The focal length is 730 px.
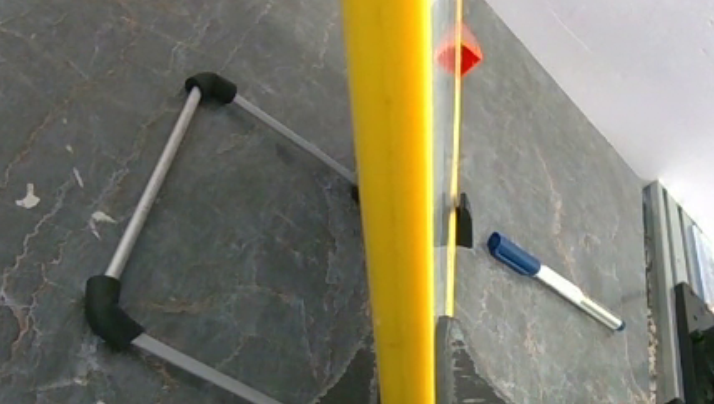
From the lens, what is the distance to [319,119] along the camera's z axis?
40.5 cm

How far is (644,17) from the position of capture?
2.477 feet

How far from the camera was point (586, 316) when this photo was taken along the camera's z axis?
0.494 metres

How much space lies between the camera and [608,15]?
76.4 cm

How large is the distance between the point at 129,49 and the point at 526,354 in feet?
0.864

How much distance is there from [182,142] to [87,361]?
0.116m

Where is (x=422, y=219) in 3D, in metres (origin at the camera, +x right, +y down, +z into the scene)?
(0.006, 0.002, 0.068)

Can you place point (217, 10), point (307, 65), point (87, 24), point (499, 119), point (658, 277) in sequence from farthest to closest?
1. point (658, 277)
2. point (499, 119)
3. point (307, 65)
4. point (217, 10)
5. point (87, 24)

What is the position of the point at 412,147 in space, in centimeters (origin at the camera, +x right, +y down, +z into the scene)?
(0.5, -0.5, 6.3)

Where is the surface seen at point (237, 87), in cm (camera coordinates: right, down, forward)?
(-5.8, -5.6, 37.1)

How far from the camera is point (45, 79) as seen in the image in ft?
0.950

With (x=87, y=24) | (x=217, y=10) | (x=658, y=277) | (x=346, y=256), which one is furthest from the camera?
(x=658, y=277)

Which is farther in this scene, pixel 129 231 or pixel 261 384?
pixel 261 384

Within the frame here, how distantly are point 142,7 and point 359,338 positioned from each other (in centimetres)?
18.6

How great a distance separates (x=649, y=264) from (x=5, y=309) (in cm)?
58.6

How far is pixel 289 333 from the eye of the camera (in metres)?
0.295

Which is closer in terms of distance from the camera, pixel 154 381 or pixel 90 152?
pixel 154 381

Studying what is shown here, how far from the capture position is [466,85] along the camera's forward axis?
0.587m

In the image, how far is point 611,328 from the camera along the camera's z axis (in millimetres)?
508

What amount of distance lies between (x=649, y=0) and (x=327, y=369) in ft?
2.027

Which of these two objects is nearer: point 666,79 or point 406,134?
point 406,134

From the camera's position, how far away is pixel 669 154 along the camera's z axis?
0.818m

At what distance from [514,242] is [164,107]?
10.16 inches
